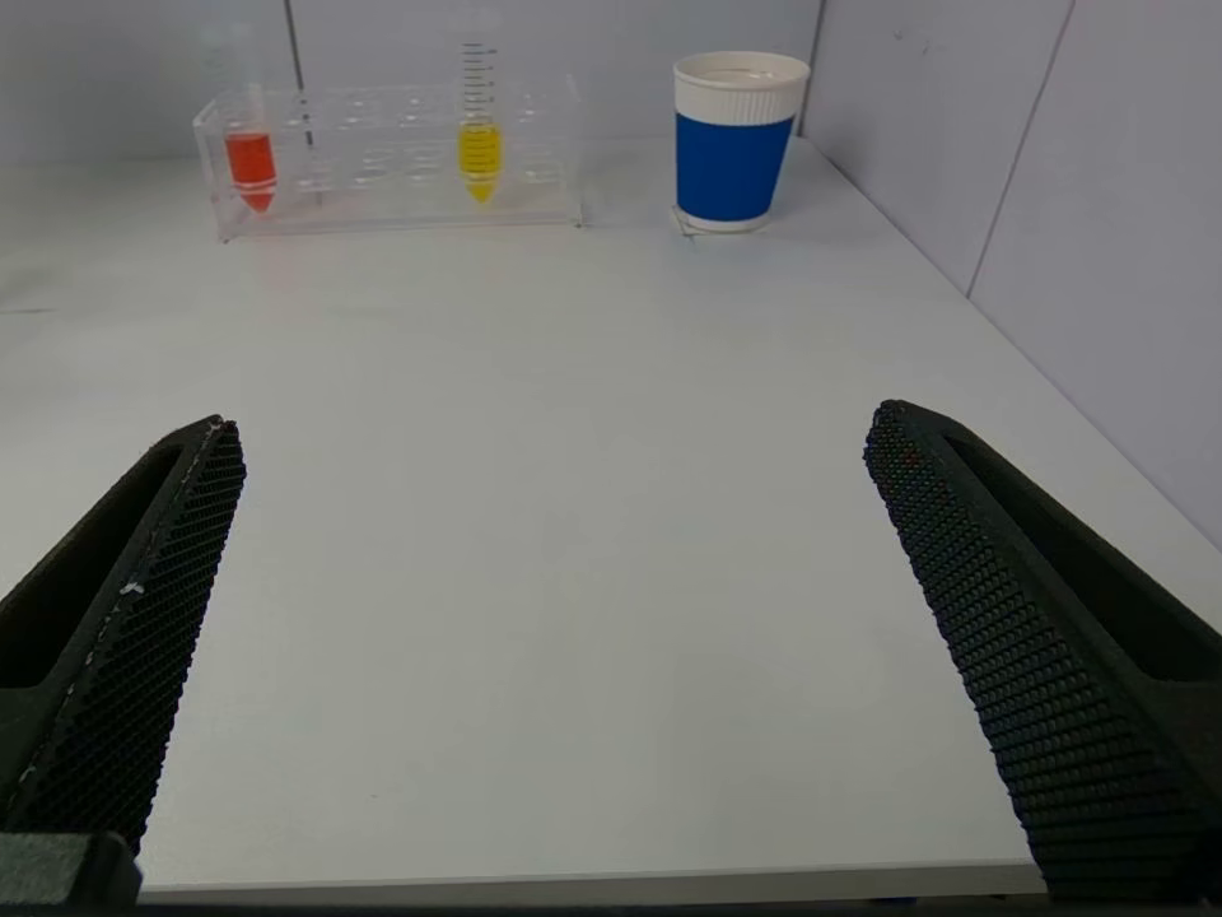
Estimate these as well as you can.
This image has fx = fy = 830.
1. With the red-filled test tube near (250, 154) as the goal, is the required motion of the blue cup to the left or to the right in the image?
left
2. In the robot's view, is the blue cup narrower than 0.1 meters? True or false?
true
